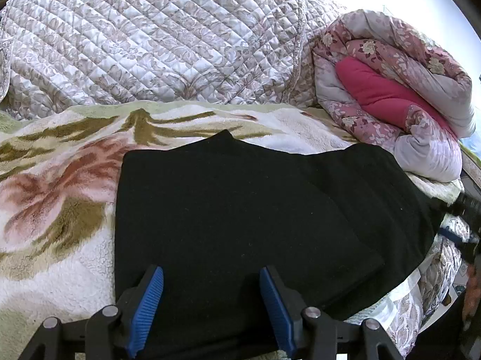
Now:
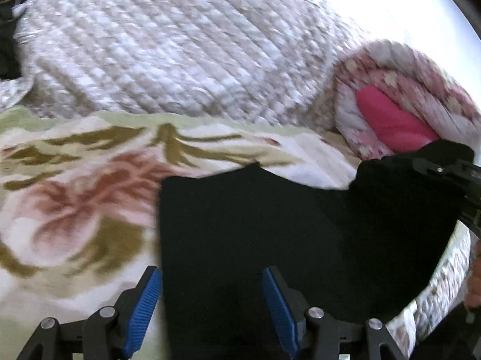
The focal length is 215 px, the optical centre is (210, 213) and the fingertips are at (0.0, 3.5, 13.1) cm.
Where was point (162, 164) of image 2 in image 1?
[131, 145]
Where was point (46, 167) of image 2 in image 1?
[20, 161]
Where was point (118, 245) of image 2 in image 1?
[78, 222]
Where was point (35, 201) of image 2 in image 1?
[9, 194]
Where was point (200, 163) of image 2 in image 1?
[171, 142]
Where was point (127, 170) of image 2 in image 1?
[94, 153]
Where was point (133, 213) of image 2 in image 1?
[97, 191]
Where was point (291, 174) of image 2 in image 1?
[268, 143]
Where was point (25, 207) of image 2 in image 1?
out of view
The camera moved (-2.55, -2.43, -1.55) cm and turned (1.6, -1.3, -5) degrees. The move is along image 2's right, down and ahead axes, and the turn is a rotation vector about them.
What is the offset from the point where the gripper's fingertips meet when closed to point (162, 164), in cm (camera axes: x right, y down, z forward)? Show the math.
Match in image 1: (131, 145)
Lens distortion: too large to triangulate
Estimated depth ≈ 28.0 cm
Right of the camera ≈ -6.4 cm
Down from the camera ≈ -6.6 cm
Offset = (right, down, depth) − fingertips = (-6.4, -6.6, 28.0) − (0.0, 3.5, 13.1) = (-6.4, -10.1, 14.9) cm
Between the fingers? no
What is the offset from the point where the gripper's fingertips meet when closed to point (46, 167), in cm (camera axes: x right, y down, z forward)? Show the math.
Match in image 1: (20, 161)
Lens distortion: too large to triangulate
Estimated depth ≈ 22.3 cm
Right of the camera ≈ -22.0 cm
Down from the camera ≈ -6.2 cm
Offset = (right, down, depth) − fingertips = (-22.0, -6.2, 22.3) − (0.0, 3.5, 13.1) = (-22.0, -9.7, 9.2) cm
Between the fingers? no
